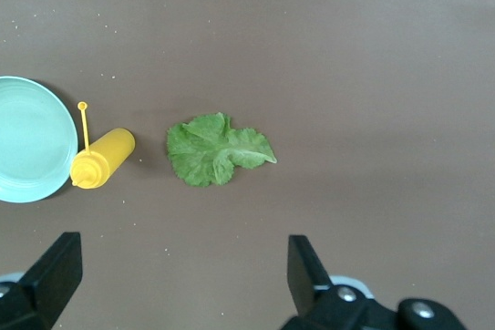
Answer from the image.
Between the mint-green plate at <13, 133> and the green lettuce leaf, the tinier object in reality is the green lettuce leaf.
To place the yellow squeeze bottle at the green lettuce leaf, the robot would have to move it horizontally to the right in the image.
To reach the horizontal middle of the picture, the mint-green plate at <13, 133> must slide right.
